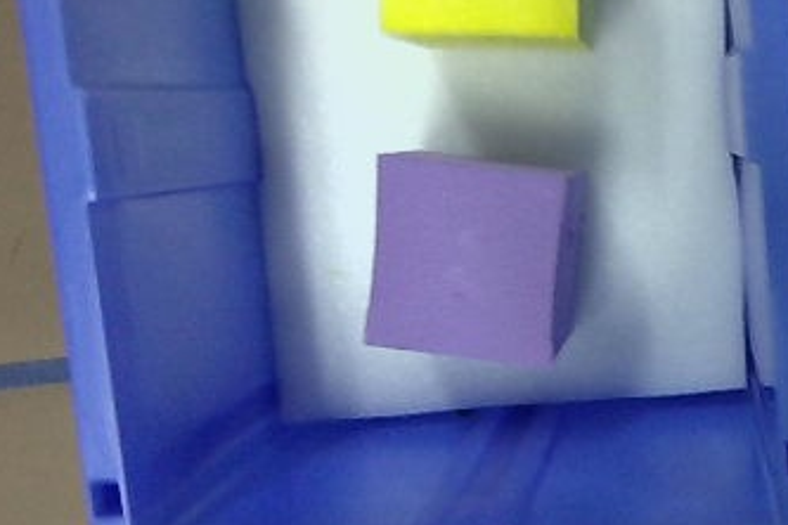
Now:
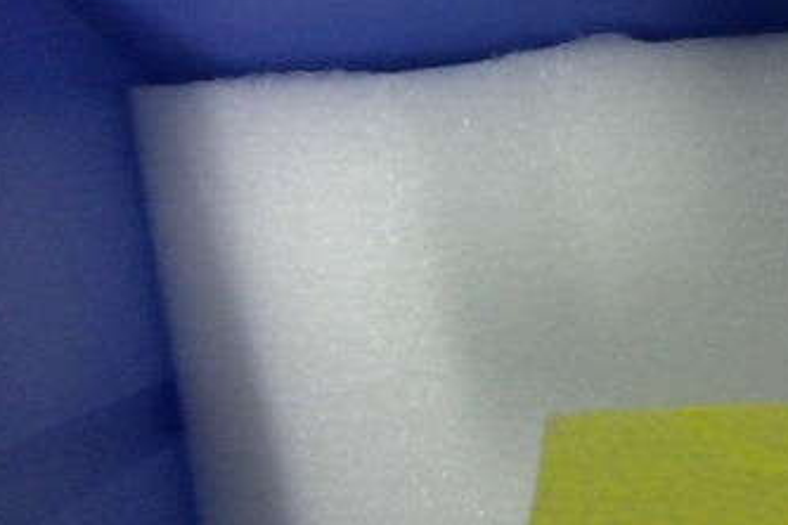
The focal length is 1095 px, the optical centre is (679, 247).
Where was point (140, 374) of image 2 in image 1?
out of view
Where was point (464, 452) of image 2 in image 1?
out of view
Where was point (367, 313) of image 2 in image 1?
out of view
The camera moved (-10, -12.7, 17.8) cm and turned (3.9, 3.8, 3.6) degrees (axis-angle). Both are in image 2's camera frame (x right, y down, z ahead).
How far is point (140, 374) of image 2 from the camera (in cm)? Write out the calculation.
Match in image 1: out of view, so can't triangulate
Estimated depth ≈ 18.8 cm
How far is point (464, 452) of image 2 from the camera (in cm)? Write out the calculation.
Match in image 1: out of view, so can't triangulate
Estimated depth ≈ 20.2 cm
